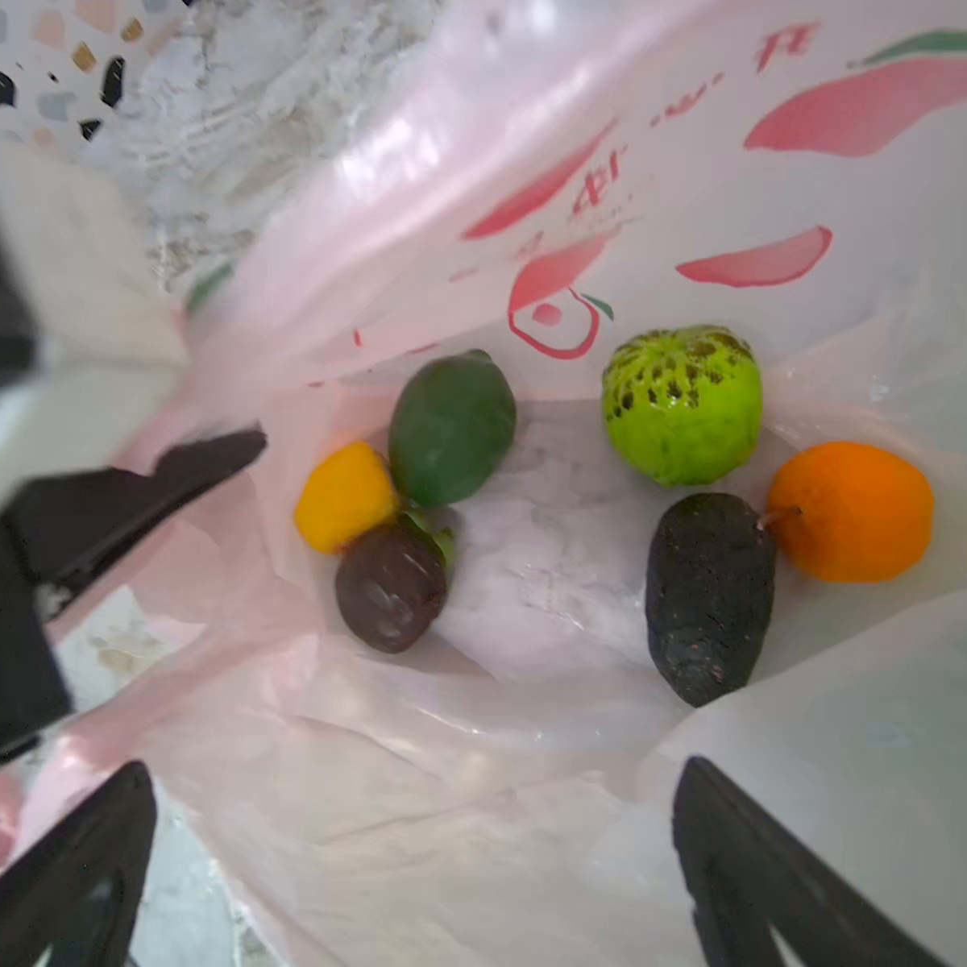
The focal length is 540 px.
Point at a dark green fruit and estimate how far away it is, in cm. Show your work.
Position in the image: (450, 428)
Edges: (387, 451), (516, 408)
Apparent size = sqrt((516 - 387)^2 + (451 - 408)^2) = 136 px
Actual size ≈ 7.3 cm
Distance = focal length * actual size / apparent size = 540 * 7.3 / 136 = 29.0 cm
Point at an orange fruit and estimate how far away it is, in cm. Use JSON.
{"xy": [852, 512], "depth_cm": 22.6}
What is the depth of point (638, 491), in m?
0.30
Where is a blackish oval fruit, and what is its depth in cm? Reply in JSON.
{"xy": [708, 599], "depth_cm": 23.1}
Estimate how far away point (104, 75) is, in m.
0.58
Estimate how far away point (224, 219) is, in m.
0.45
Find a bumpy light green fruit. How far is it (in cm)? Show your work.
Position in the image: (682, 405)
Edges: (678, 329), (687, 485)
Apparent size = sqrt((687 - 678)^2 + (485 - 329)^2) = 156 px
Actual size ≈ 7.0 cm
Distance = focal length * actual size / apparent size = 540 * 7.0 / 156 = 24.2 cm
